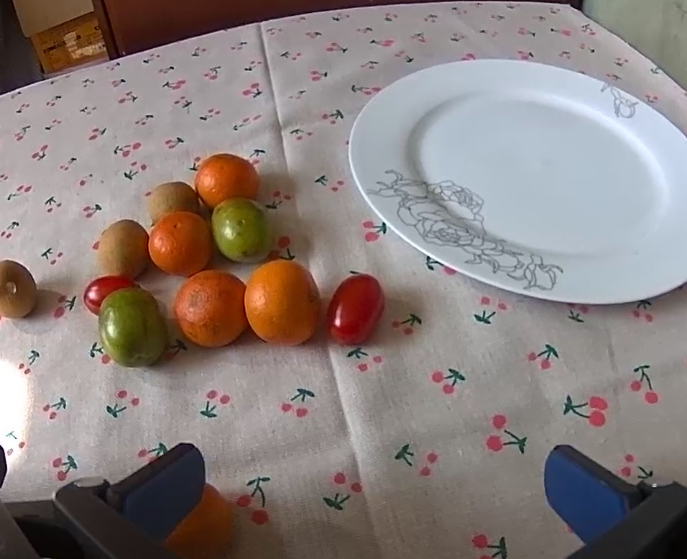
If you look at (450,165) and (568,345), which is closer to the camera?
(568,345)

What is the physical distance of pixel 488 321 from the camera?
0.211m

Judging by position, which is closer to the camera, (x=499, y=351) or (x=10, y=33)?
(x=499, y=351)

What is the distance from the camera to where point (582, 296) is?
0.659 feet

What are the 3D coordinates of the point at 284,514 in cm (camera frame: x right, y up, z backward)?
(-2.1, -7.8, -16.7)

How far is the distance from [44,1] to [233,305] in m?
0.525

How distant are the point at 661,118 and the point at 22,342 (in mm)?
379

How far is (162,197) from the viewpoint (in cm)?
24.5

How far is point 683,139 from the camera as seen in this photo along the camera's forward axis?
10.55 inches

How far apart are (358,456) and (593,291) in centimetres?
11.6

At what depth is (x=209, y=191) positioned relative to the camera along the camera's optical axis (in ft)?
0.816

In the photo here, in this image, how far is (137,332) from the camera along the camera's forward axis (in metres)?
0.196

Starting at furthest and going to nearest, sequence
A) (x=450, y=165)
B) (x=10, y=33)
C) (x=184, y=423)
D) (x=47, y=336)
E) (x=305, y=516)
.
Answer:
(x=10, y=33), (x=450, y=165), (x=47, y=336), (x=184, y=423), (x=305, y=516)

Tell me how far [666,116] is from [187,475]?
36.4 cm

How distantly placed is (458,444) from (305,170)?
6.53 inches

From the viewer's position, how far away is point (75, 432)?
0.191 metres

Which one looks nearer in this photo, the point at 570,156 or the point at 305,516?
the point at 305,516

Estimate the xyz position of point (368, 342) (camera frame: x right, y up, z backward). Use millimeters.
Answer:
(10, -25, -210)

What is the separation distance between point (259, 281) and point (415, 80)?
184 mm

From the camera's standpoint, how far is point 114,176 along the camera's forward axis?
0.965 feet

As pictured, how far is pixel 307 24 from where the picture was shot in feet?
1.298

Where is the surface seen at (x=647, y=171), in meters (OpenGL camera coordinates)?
(0.170, 0.064, -0.263)

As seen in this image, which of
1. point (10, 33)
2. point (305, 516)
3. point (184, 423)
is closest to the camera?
point (305, 516)
